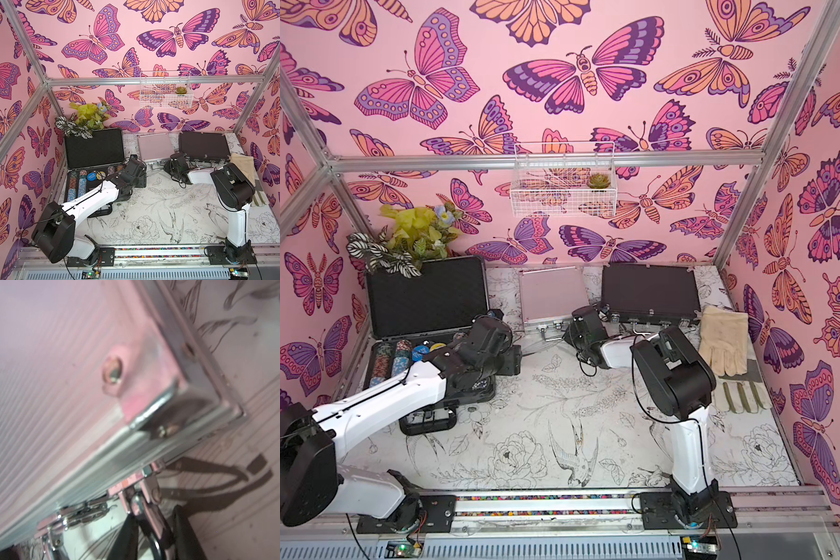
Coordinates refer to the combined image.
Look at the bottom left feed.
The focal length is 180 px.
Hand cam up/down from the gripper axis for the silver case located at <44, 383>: up
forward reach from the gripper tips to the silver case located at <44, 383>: 1.2 cm
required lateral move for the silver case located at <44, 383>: left
